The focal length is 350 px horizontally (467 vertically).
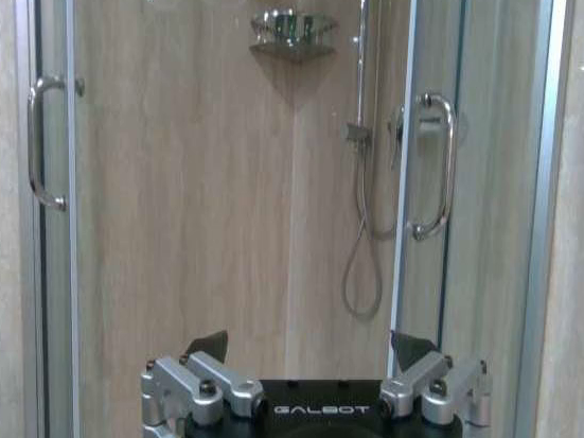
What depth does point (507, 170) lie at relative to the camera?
29.87 inches

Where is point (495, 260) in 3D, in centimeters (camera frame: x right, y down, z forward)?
(45.6, 7.0, 77.6)

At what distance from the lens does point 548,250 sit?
708 mm

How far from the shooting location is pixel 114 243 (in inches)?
39.40

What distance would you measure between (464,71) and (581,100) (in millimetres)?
368

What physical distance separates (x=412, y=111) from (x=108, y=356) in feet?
3.190

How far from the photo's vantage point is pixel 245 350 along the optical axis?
4.227 ft

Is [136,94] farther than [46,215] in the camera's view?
Yes

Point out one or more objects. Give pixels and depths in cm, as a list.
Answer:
- shower doors (311, 348): 124.6 cm

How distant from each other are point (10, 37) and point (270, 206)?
815 millimetres

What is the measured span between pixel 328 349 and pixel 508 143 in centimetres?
71.3

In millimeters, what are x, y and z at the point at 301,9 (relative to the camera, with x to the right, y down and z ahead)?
(35, -591, 1324)

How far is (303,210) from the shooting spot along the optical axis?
130.3 cm

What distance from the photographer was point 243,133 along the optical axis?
1231 mm

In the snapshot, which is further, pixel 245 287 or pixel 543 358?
pixel 245 287

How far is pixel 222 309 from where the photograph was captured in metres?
1.222

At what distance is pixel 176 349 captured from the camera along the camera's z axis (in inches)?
44.56

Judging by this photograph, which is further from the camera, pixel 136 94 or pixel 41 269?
pixel 136 94
